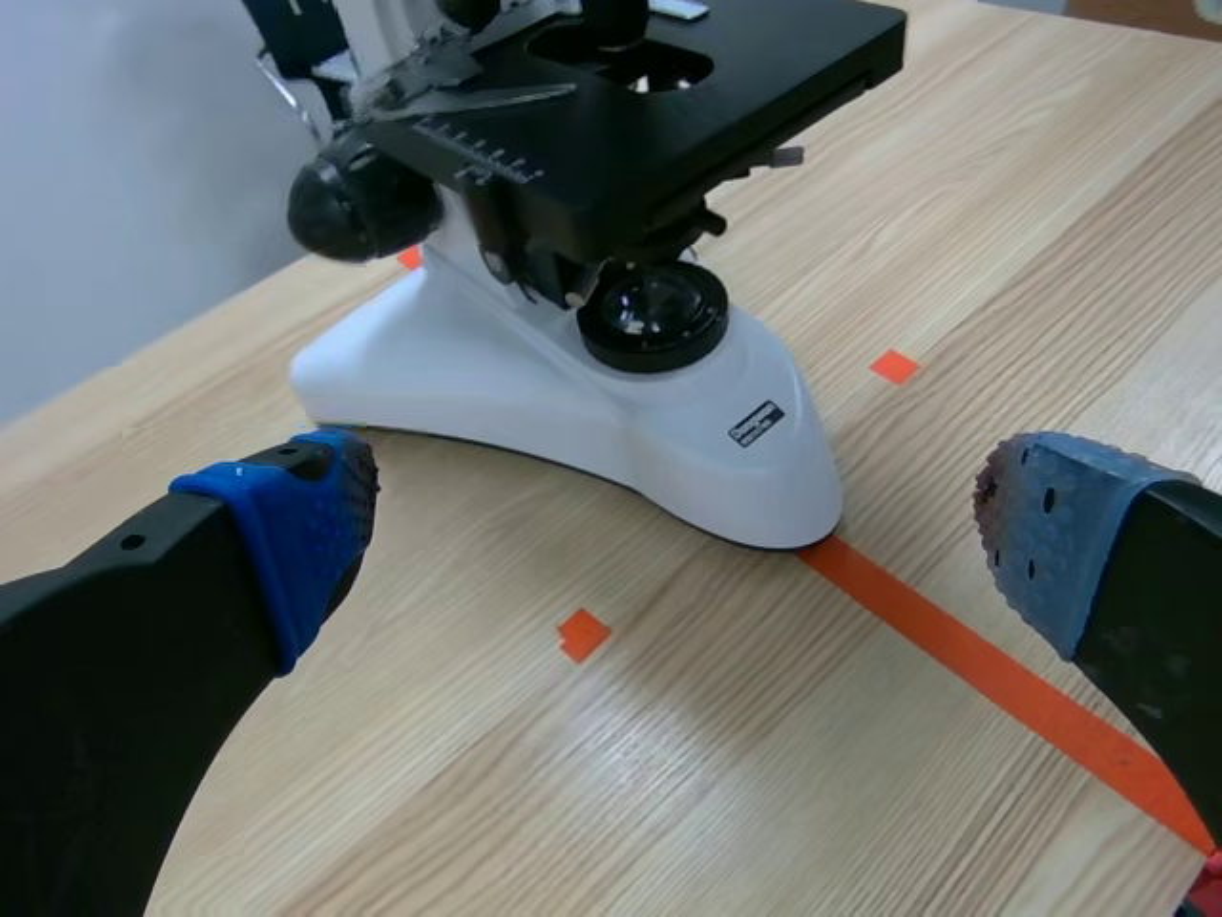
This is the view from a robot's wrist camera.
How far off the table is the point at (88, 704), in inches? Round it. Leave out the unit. 9
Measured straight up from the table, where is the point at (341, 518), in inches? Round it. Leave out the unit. 8
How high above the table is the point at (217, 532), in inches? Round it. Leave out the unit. 9
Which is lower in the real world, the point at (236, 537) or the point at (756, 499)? point at (756, 499)
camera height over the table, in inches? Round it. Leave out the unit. 11
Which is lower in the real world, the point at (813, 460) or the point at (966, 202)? point at (966, 202)
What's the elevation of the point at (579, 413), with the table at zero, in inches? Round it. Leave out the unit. 2
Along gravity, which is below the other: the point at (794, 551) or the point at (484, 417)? point at (794, 551)
